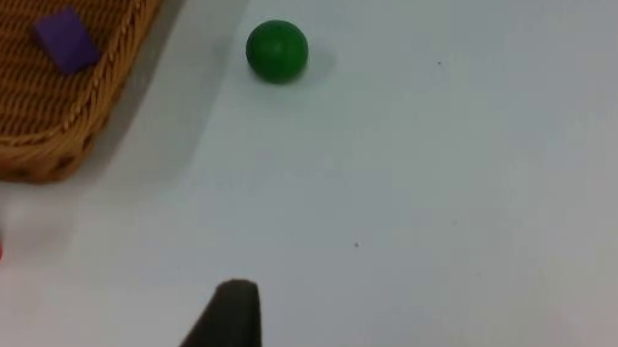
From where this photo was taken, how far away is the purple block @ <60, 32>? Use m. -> 0.516m.
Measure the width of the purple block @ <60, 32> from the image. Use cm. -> 3.1cm.
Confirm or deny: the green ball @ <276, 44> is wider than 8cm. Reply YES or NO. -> NO.
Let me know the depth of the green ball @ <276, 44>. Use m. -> 0.511m.
